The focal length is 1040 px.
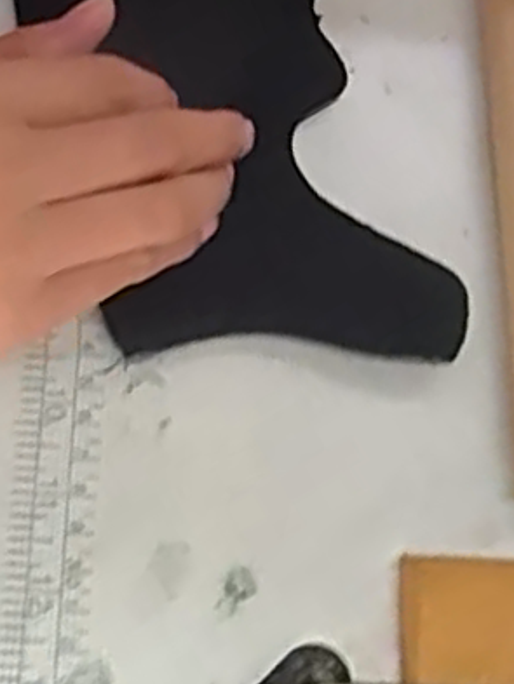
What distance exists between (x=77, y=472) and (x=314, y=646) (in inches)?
3.06

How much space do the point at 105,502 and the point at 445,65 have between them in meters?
0.175

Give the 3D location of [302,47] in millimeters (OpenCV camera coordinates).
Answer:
(15, -95, 334)

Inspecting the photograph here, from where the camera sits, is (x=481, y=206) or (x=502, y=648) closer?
(x=502, y=648)

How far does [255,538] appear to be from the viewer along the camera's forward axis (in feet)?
0.955

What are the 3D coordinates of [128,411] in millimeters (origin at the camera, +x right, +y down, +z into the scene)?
(-37, 19, 295)

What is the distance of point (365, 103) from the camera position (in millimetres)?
331

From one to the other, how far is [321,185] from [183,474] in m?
0.096

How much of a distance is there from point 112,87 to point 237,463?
11.0 cm

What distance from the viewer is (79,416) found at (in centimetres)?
29.2

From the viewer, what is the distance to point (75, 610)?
27.9 cm

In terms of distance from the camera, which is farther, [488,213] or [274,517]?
[488,213]

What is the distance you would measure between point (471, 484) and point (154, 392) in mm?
93

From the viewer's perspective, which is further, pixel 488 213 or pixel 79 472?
pixel 488 213

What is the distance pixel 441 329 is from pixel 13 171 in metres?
0.134

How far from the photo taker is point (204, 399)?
0.300 m

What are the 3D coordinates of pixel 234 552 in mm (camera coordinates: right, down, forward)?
(-7, 57, 289)

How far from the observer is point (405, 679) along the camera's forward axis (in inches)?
11.29

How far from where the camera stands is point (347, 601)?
29.0cm

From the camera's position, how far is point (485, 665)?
0.288m

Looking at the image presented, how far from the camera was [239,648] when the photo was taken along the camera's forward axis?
283mm
